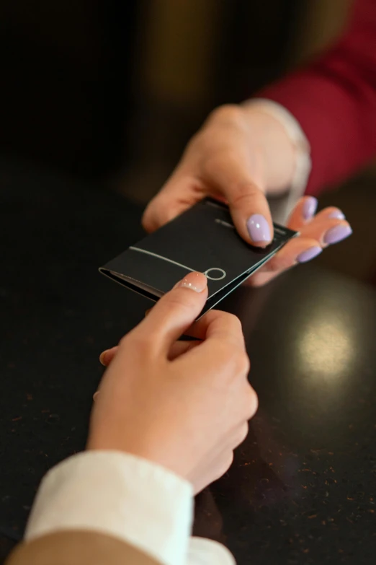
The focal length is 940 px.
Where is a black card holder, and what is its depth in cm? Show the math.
Position in the image: (193, 253)
Edges: (99, 270), (295, 234)
Span in pixels = √((295 - 99)² + (270 - 234)²) = 199 px
True span ≈ 10.0 cm
Distance = focal length · true span / span in pixels = 940 · 10.0 / 199 = 47.2 cm
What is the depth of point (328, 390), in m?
0.470
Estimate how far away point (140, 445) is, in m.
0.375
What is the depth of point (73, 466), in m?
0.373
